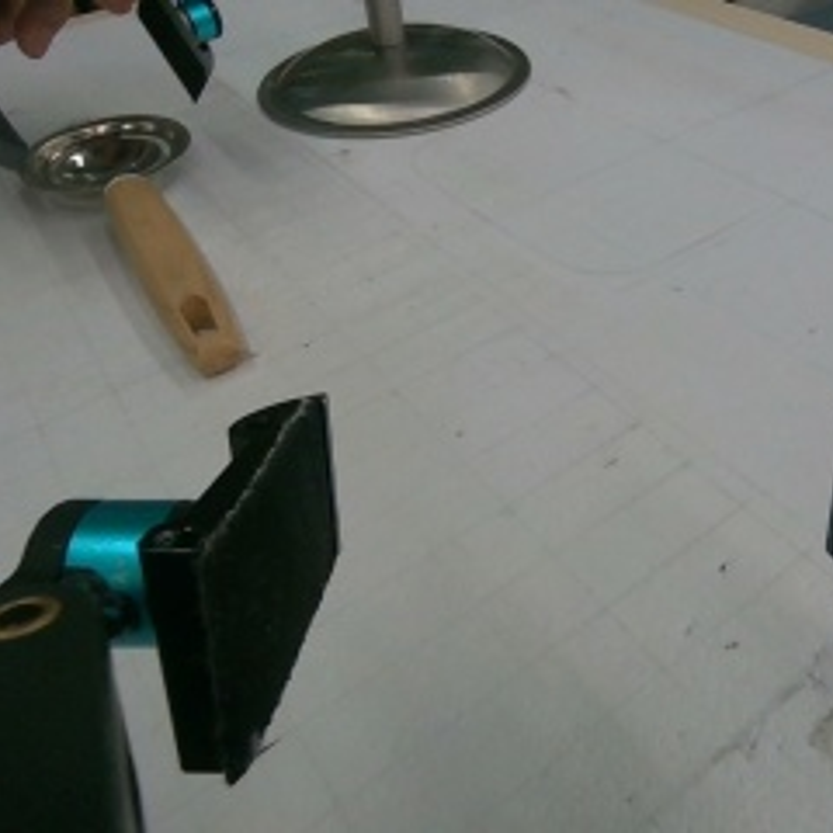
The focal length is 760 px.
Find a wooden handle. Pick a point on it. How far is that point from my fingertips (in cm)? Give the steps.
Where the fingertips would meet: pixel (565, 459), depth: about 11.2 cm
Wooden handle: pixel (185, 296), depth: about 25.2 cm
Forward = object depth - fingertip depth = 25.2 - 11.2 = 14.0 cm
Right of the fingertips: about -11.6 cm
Down from the fingertips: about -4.6 cm
Distance = sqrt(forward^2 + right^2 + down^2) = sqrt(14.0^2 + (-11.6)^2 + (-4.6)^2) = 18.8 cm
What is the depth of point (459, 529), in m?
0.196
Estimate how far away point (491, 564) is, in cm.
18.8
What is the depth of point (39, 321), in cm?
27.4
